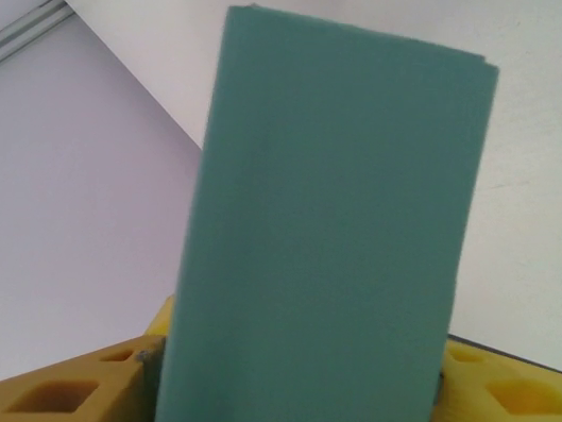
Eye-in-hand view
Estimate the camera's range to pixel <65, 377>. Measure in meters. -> 0.073 meters
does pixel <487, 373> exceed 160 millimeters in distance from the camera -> No
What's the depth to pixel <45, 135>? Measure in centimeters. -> 68.2 centimeters
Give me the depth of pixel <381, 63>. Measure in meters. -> 0.061 meters
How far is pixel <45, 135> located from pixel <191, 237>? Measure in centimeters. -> 73.5 centimeters
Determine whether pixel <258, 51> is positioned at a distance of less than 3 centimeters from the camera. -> No
